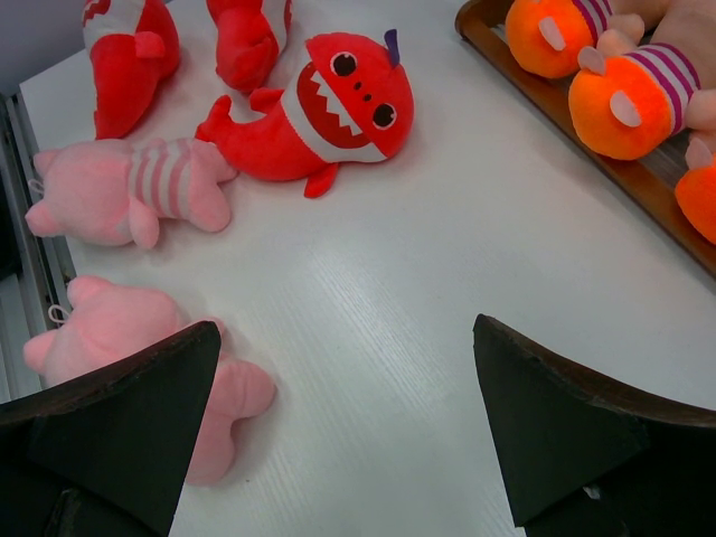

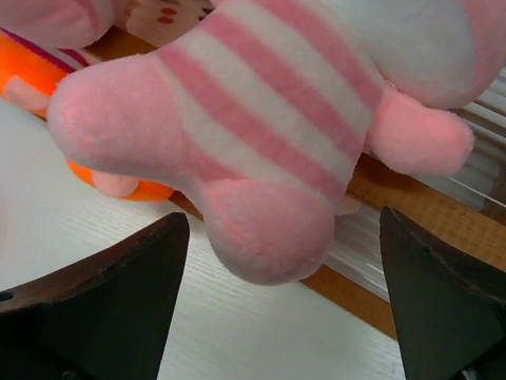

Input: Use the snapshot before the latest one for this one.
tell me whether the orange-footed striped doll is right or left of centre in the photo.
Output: Right
